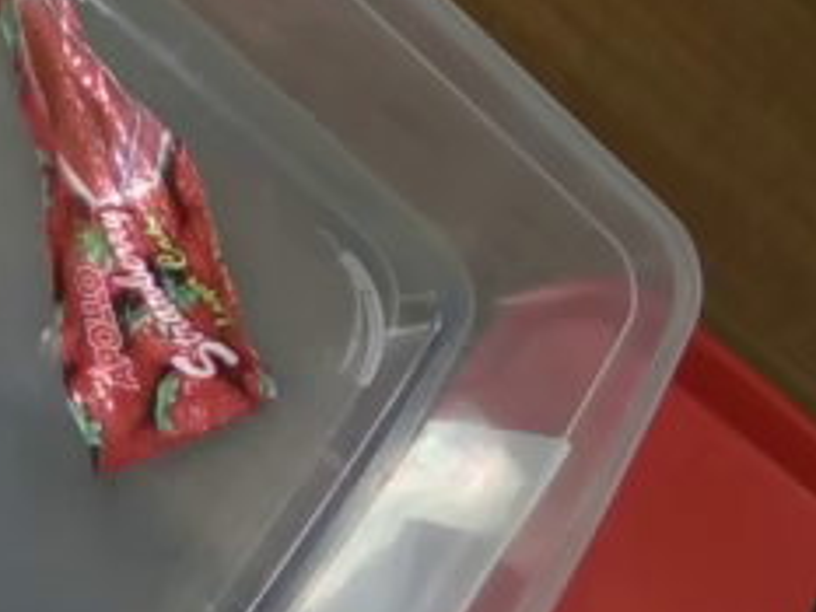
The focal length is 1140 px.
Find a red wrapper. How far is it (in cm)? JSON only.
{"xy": [162, 361], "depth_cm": 29.7}
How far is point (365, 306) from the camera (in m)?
0.328
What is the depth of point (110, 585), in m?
0.294
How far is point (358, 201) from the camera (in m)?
0.329
